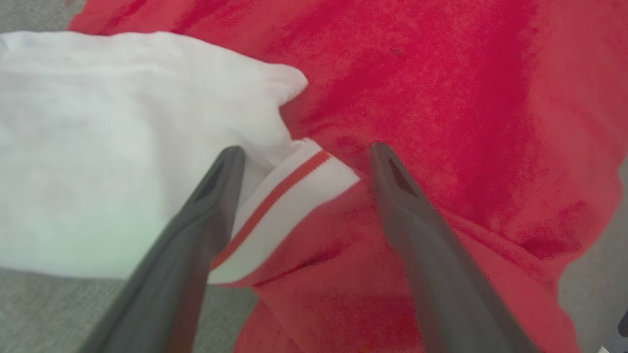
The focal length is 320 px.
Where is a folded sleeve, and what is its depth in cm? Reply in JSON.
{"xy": [70, 135], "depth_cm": 10.3}
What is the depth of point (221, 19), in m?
0.129
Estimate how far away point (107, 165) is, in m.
0.100
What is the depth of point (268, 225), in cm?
10.1
